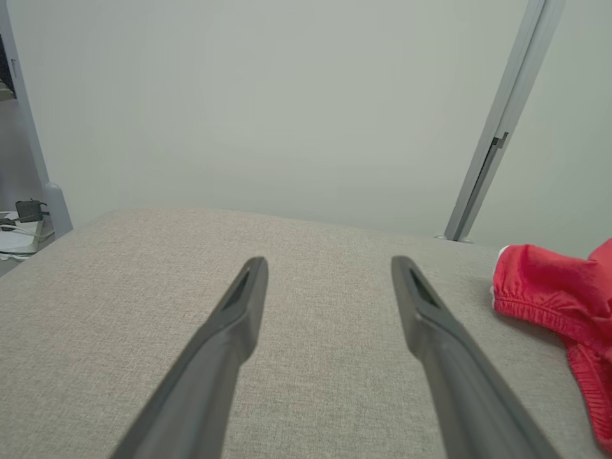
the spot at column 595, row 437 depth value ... 189 mm
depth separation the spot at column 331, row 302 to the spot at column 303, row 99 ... 346 mm
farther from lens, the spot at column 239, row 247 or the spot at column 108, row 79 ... the spot at column 108, row 79
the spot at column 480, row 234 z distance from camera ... 750 mm
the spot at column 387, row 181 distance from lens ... 701 mm
